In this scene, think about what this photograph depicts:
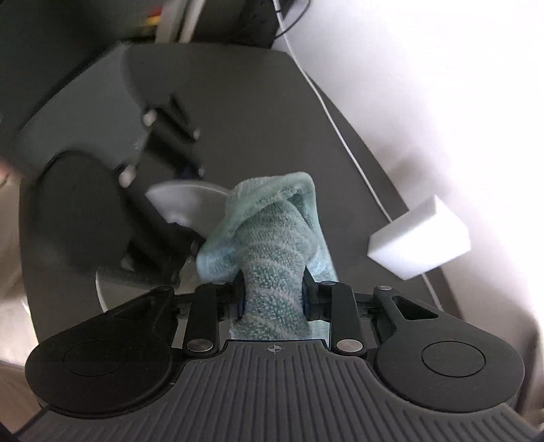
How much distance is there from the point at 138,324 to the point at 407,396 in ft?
0.245

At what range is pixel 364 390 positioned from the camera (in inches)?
1.72

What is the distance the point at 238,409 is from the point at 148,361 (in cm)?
2.6

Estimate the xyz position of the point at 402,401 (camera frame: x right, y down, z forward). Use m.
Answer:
(0.026, 0.037, 0.039)

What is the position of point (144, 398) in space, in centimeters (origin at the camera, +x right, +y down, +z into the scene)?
(-2.8, 3.7, 3.9)

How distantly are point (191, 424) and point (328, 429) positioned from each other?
0.086 feet

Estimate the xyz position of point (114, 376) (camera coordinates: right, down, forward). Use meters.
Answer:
(-0.038, 0.036, 0.043)

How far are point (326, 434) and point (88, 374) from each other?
0.055 metres

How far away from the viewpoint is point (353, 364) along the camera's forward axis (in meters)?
0.053

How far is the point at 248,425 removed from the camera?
1.45 inches

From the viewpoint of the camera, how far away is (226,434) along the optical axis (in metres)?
0.034

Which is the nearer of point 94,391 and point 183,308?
point 94,391

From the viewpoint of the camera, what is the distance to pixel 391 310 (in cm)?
7.5

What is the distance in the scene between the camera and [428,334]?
0.199 feet

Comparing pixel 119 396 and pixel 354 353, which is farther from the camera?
pixel 354 353

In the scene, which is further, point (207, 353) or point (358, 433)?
point (207, 353)

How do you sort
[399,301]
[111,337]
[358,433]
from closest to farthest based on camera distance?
[358,433] < [111,337] < [399,301]

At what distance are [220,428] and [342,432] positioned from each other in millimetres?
23

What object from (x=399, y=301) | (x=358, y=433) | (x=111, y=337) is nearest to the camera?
(x=358, y=433)

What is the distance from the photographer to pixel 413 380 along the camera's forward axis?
1.73 inches

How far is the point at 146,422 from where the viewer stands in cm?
3.3

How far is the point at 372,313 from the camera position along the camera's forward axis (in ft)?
0.275
